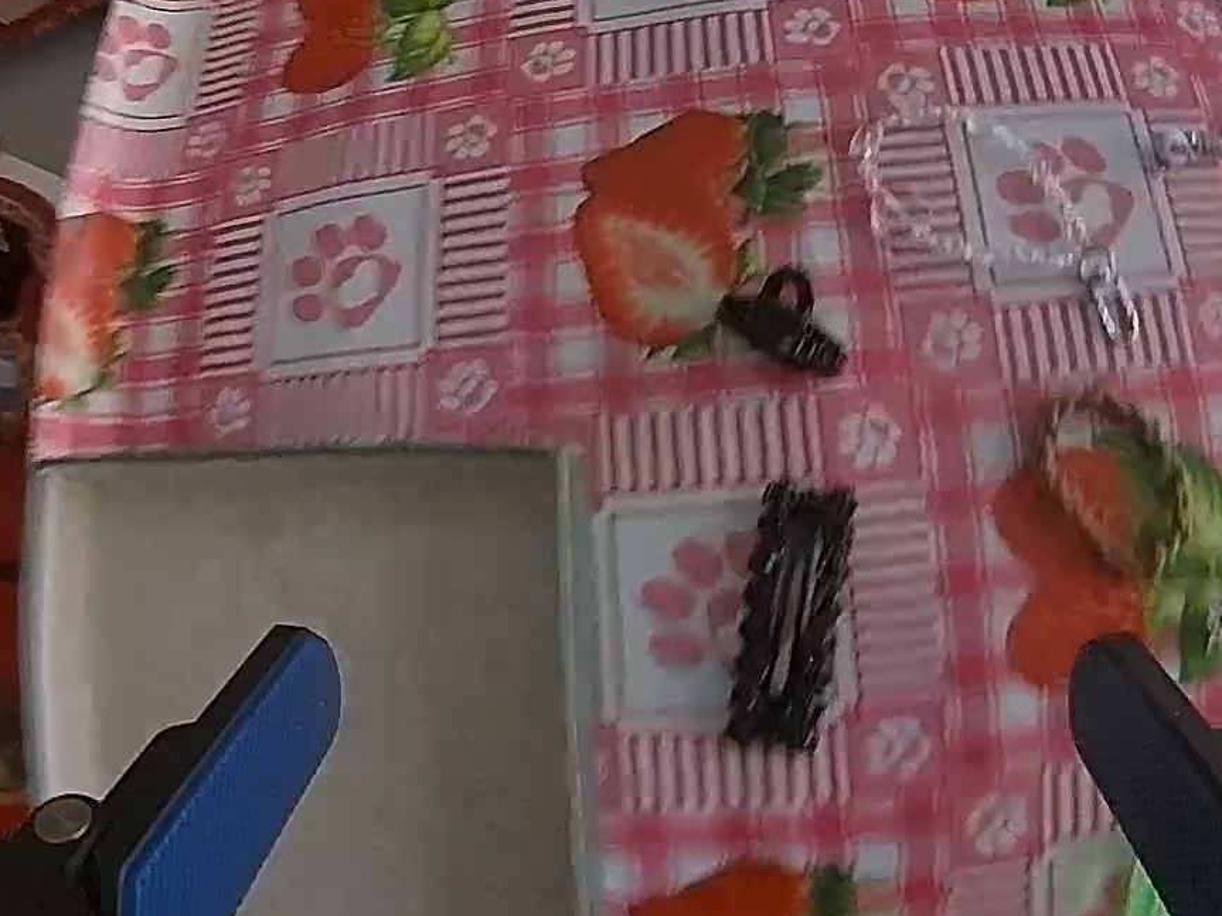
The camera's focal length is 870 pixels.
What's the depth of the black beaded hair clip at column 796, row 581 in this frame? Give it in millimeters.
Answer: 243 mm
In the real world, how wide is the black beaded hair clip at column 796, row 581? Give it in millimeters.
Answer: 27 mm
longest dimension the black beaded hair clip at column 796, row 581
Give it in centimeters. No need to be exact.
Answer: 8 cm
